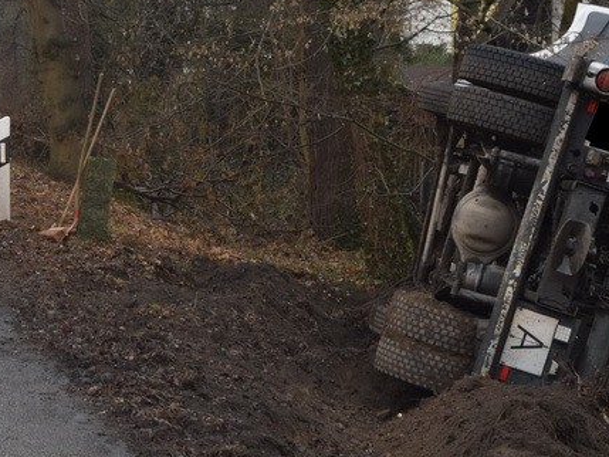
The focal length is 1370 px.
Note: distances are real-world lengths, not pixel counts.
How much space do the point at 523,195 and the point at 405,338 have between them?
106 centimetres

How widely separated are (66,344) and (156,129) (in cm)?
860

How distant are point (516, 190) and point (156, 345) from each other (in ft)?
7.46

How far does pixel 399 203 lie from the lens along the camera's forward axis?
12321 mm

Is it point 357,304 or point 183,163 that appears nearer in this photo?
point 357,304

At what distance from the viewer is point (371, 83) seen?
1519cm

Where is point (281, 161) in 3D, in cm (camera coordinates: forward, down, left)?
(1580, -78, 26)

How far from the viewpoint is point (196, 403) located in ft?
22.7

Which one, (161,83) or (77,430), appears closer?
(77,430)

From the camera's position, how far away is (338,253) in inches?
574

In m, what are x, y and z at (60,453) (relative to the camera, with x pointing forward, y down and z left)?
(6.21, 1.02, 1.11)

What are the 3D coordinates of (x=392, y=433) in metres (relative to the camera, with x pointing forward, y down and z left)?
(7.19, 1.06, -0.45)

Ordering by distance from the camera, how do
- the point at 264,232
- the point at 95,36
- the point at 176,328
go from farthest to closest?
the point at 95,36 > the point at 264,232 > the point at 176,328

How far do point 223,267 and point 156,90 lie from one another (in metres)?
6.67

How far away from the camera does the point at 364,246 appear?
45.0ft

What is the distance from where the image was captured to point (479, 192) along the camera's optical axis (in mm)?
7837

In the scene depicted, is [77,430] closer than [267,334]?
Yes

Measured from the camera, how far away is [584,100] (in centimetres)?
715

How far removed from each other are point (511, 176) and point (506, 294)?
34.3 inches

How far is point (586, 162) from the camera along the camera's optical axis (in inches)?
281

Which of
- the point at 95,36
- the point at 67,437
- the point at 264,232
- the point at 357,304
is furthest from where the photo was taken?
the point at 95,36

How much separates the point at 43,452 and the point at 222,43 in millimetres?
9931

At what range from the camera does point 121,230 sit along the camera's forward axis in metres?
13.9
